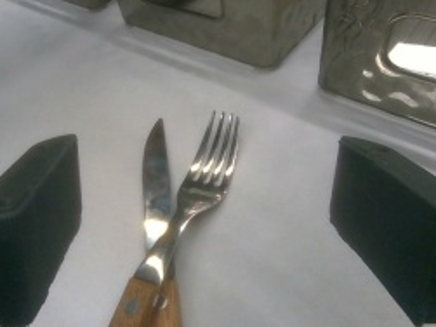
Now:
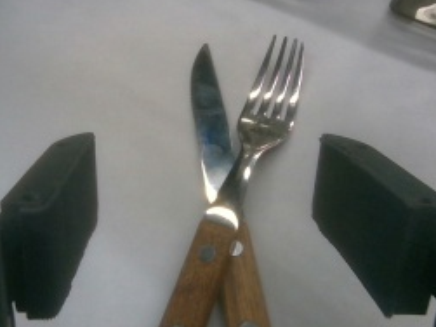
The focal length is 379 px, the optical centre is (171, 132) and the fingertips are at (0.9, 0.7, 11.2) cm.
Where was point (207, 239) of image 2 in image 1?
[132, 293]
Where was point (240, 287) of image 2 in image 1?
out of view
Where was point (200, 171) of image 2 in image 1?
[143, 232]
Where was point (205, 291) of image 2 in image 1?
out of view
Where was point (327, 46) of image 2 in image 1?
[264, 118]
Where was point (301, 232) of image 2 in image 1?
[226, 286]
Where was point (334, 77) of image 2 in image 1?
[267, 146]
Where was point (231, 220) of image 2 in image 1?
[157, 275]
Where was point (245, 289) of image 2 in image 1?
out of view
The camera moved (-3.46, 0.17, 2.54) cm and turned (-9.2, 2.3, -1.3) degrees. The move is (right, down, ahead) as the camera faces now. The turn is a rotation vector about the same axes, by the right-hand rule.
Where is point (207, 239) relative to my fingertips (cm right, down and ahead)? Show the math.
Match in image 1: (132, 293)
Lens distortion: small
With the camera's turn undone = (132, 293) rotated by (9.2, -2.3, 1.3) degrees = (116, 225)
Disparity in x = 116 - 207 = -91 px
Pixels from centre = 116 - 171 = -55 px
Depth = (focal length * move right - pixels from centre * move ahead) / disparity = (379 * (-3.46) - (-55) * 2.54) / (-91) = (-1311.34 - (-139.7)) / (-91) = -1171.64 / (-91) = 12.9 cm
Right of the camera = (x - centre x) * depth / focal length = (207 - 171) * 12.9 / 379 = 1.2 cm
Down from the camera = (y - centre y) * depth / focal length = (239 - 132) * 12.9 / 379 = 3.6 cm
From the fingertips = (right, down, depth) - fingertips = (1.2, 3.6, 12.9) - (0.9, 0.7, 11.2) = (0.3, 2.9, 1.7) cm
Would the fingertips close on that exact spot? no
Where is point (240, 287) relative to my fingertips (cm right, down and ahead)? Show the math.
Match in image 1: out of view, so can't triangulate
Estimated depth ≈ 12.8 cm
Right of the camera = (x - centre x) * depth / focal length = (240 - 171) * 12.8 / 379 = 2.3 cm
Down from the camera = (y - centre y) * depth / focal length = (287 - 132) * 12.8 / 379 = 5.2 cm
From the fingertips = (right, down, depth) - fingertips = (2.3, 5.2, 12.8) - (0.9, 0.7, 11.2) = (1.4, 4.5, 1.6) cm
Would the fingertips close on that exact spot? no
